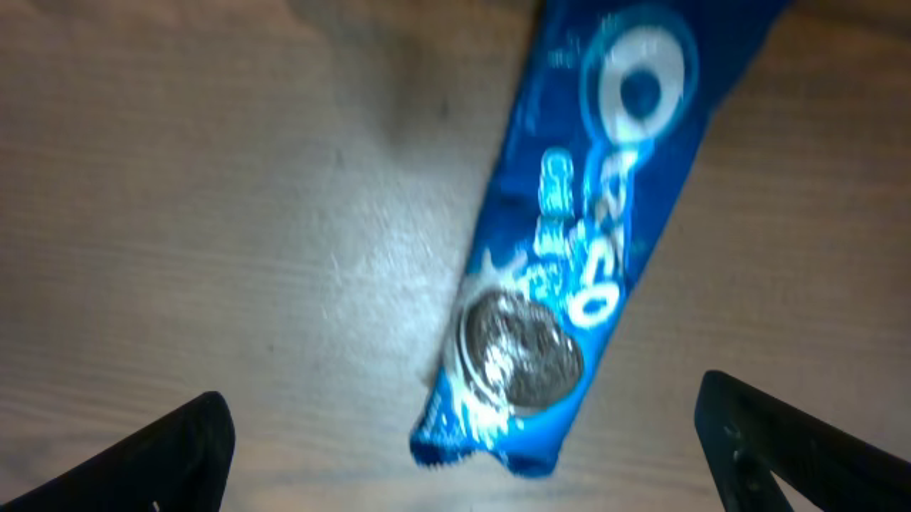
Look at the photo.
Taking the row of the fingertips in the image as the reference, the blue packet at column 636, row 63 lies above it.
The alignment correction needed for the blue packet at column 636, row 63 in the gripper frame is 0.04 m to the right and 0.07 m up.
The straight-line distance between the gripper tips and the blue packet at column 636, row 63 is 0.09 m.
